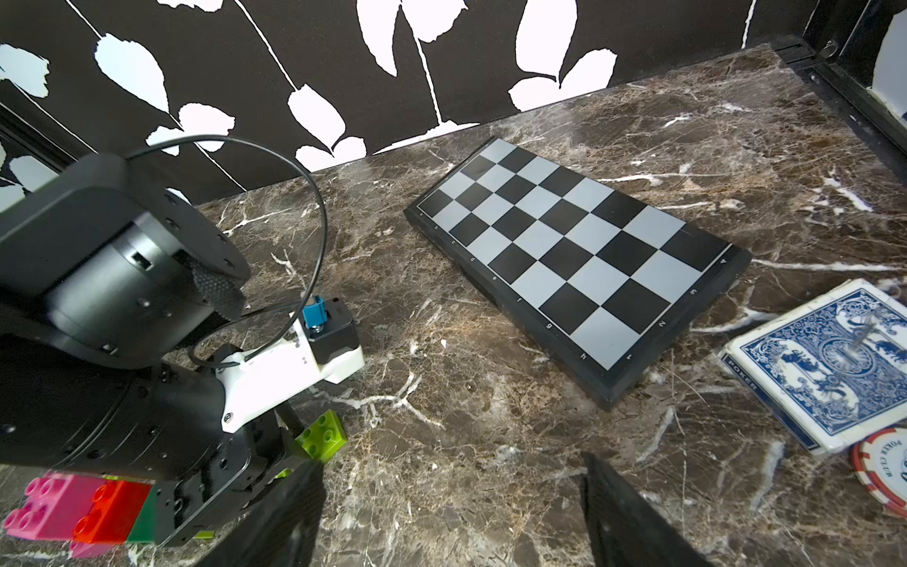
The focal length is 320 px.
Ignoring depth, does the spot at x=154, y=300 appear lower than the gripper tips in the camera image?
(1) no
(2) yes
1
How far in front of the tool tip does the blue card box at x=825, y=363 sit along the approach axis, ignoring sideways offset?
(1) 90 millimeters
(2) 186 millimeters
1
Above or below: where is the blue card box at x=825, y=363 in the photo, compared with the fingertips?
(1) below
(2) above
2
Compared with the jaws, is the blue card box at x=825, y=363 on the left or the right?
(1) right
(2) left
1
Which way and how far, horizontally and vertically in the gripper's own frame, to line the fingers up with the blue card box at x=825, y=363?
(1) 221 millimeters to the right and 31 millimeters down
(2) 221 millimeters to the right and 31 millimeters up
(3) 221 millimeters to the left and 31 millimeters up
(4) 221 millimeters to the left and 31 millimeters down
1
